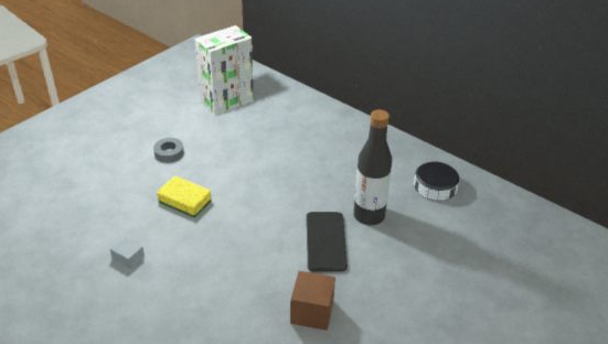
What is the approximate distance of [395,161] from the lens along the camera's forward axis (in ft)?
4.673

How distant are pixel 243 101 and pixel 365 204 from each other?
45.7cm

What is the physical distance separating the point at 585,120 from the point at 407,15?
45.0 cm

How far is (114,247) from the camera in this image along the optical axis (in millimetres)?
1193

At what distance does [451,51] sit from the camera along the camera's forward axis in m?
1.534

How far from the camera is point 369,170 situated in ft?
3.928

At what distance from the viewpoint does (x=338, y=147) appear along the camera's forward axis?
4.782 ft

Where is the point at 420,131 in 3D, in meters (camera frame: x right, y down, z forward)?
(0.292, -0.101, 1.717)

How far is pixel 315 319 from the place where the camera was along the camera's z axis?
3.569 ft

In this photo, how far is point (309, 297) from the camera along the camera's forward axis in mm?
1074

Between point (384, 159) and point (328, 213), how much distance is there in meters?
0.171

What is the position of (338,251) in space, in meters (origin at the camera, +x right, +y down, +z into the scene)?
(0.060, 0.141, 1.218)

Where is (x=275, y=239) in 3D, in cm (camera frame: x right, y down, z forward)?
(-5.2, 12.3, 124.9)

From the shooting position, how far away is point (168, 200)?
1.295m

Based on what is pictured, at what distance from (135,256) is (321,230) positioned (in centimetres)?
33.2

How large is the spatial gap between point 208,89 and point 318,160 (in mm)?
302

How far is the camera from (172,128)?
1.497 meters

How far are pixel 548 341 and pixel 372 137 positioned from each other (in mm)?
428
